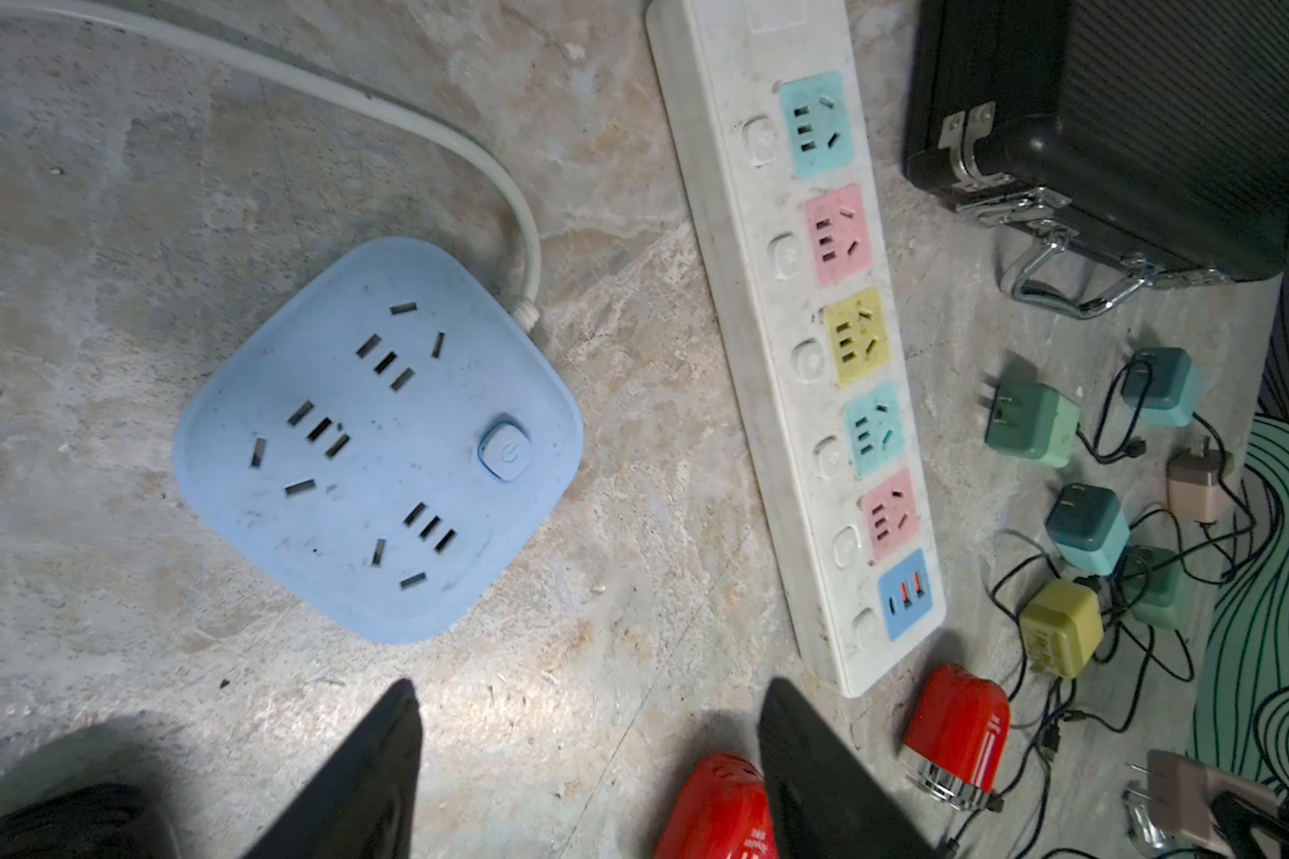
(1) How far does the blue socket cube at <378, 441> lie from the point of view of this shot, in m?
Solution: Approximately 0.154 m.
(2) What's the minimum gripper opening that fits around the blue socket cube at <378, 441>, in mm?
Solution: Approximately 98 mm.
